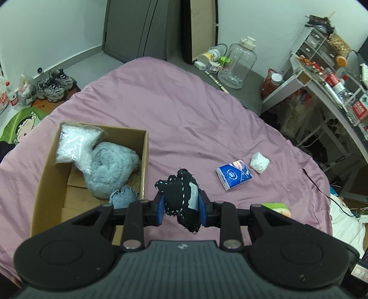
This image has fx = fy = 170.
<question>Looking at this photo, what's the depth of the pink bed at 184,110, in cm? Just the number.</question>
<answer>44.2</answer>
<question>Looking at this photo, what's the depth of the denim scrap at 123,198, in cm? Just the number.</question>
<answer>24.4</answer>
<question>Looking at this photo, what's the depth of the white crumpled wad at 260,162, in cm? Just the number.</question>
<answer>39.2</answer>
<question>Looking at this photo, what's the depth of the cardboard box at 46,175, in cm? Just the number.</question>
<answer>19.1</answer>
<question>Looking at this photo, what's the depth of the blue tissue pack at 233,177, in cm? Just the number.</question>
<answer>35.5</answer>
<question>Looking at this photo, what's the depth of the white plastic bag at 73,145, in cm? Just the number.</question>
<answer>21.9</answer>
